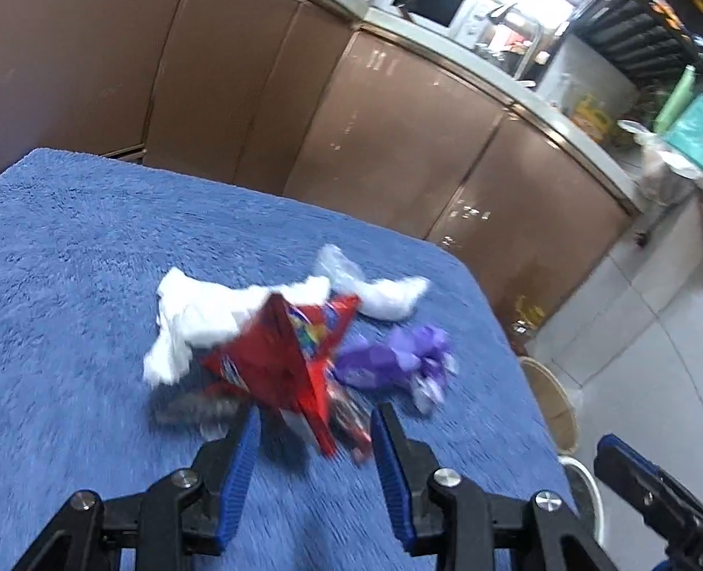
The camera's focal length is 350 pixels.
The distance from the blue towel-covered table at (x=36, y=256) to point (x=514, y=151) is 95cm.
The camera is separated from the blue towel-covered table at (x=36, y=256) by 18cm.
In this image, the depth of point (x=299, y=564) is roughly 13cm.
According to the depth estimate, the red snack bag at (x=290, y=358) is 14cm from the camera.
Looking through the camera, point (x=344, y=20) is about 69cm away.
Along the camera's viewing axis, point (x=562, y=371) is 82cm out.
